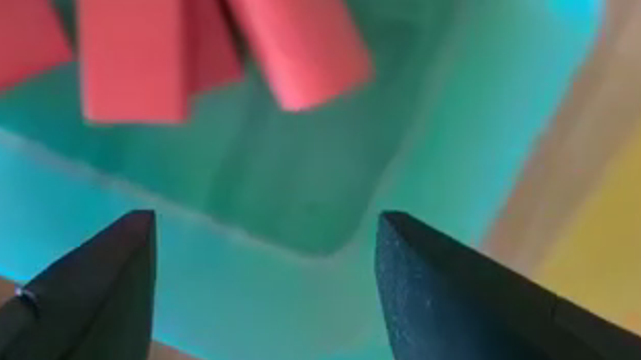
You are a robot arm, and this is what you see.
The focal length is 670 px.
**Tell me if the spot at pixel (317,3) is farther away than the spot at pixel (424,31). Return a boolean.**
false

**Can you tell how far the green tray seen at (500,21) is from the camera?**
In camera coordinates, the green tray seen at (500,21) has a depth of 19.6 cm.

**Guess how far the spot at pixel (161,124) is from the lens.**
The distance between the lens and the spot at pixel (161,124) is 22.0 cm.

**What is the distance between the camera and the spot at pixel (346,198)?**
The scene depth at the spot at pixel (346,198) is 23.0 cm.

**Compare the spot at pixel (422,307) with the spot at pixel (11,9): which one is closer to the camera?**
Depth-wise, of the spot at pixel (422,307) and the spot at pixel (11,9), the nearer is the spot at pixel (422,307).

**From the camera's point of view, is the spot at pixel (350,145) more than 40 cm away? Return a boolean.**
false

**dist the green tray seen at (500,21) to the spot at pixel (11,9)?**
The spot at pixel (11,9) lies at a distance from the green tray seen at (500,21) of about 13.9 cm.

